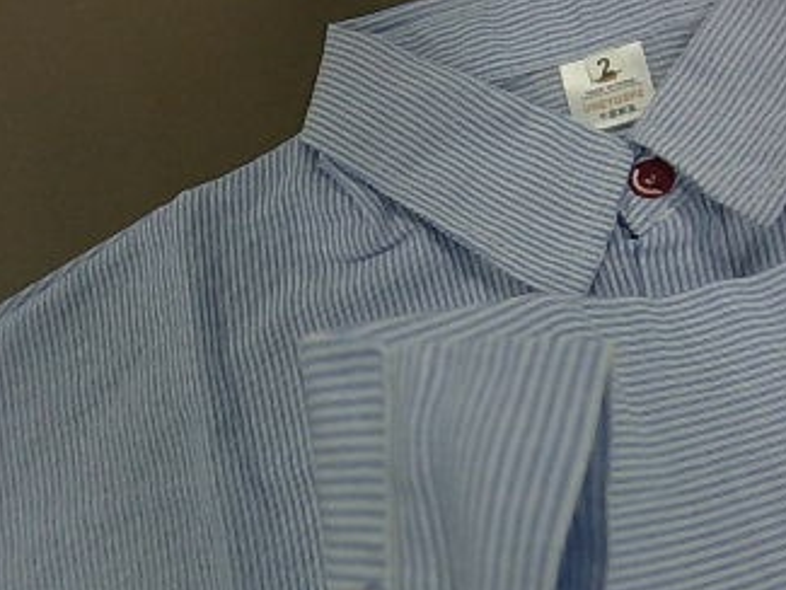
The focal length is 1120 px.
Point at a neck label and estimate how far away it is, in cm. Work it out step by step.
Position in the image: (608, 83)
Opposite edges: (565, 102), (651, 77)
Size in pixels = √((651 − 565)² + (102 − 77)²) = 90 px
Real size ≈ 2.7 cm
Distance = focal length × real size ÷ size in pixels = 1120 × 2.7 ÷ 90 = 33.6 cm
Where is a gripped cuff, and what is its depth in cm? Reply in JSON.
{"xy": [472, 450], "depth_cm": 18.0}
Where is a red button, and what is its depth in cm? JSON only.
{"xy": [654, 180], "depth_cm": 32.8}
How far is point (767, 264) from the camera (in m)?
0.318
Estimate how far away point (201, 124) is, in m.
0.379
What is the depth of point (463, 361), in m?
0.190
